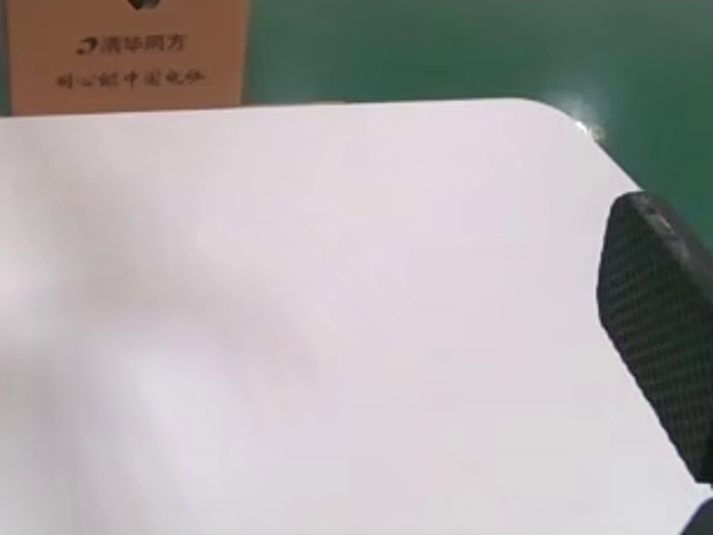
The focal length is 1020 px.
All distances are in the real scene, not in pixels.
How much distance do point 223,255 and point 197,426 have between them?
16.5 cm

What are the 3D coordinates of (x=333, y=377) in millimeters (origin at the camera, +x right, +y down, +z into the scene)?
(-17, 69, 664)

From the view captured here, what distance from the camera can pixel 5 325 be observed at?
2.197ft

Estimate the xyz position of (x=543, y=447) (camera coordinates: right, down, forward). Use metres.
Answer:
(0.108, 0.105, 0.639)

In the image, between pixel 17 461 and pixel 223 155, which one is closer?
pixel 17 461

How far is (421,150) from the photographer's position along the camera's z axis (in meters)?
0.876

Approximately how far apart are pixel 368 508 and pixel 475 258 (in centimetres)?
24.3

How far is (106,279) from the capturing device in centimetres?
71.5

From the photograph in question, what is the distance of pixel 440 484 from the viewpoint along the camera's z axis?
60.9cm

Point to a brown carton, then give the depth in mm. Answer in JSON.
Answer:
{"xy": [125, 31], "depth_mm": 1581}

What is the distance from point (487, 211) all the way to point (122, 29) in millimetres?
956

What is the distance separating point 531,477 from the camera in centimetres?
62.1

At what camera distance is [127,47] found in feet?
5.245

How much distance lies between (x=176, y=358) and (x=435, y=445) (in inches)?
6.77

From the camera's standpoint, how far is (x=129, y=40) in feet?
5.222

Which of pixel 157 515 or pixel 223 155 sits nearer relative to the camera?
pixel 157 515

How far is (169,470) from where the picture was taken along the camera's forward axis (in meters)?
0.594
